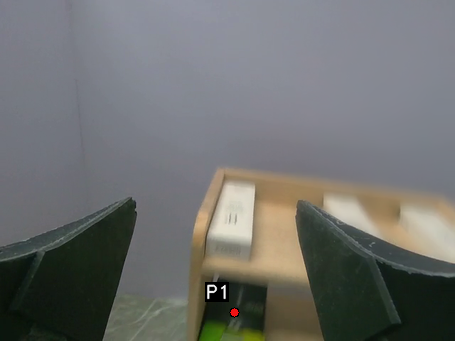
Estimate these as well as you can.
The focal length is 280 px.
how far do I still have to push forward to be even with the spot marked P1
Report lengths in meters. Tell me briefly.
About 0.034 metres.
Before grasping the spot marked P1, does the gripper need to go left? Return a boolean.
False
